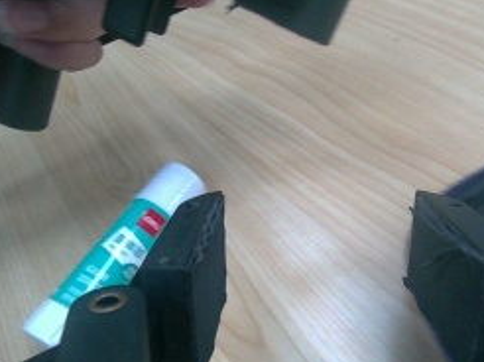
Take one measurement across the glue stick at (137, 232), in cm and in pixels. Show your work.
Physical size ≈ 9.3 cm
Endpoints: (43, 341), (191, 172)
Apparent size = sqrt((191 - 43)^2 + (341 - 172)^2) = 225 px
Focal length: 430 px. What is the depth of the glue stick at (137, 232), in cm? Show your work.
Depth = focal length * physical size / apparent size = 430 * 9.3 / 225 = 17.8 cm
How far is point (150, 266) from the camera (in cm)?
7.1
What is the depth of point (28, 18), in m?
0.157
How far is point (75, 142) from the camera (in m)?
0.274
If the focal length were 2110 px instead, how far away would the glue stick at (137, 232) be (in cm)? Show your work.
Depth = focal length * physical size / apparent size = 2110 * 9.3 / 225 = 87.2 cm
